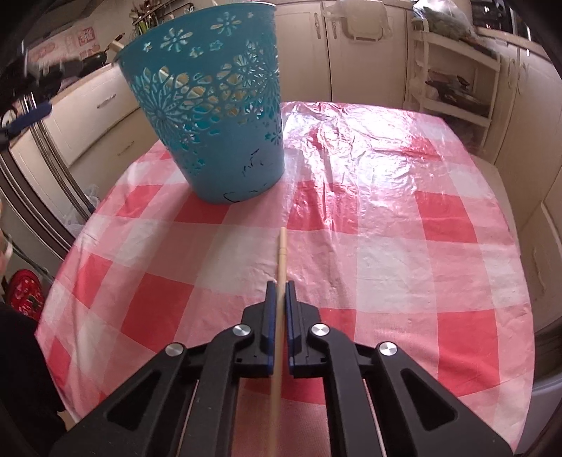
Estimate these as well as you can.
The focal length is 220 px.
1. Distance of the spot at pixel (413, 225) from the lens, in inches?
Looks like 5.7in.
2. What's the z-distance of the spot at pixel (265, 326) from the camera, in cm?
8.2cm or so.
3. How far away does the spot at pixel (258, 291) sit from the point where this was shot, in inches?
Depth: 5.2in.
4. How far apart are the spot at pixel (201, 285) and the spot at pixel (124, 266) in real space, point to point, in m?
Just about 0.092m.
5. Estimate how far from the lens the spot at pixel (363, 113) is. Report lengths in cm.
27.1cm or so.
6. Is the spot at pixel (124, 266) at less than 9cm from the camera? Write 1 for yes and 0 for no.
0
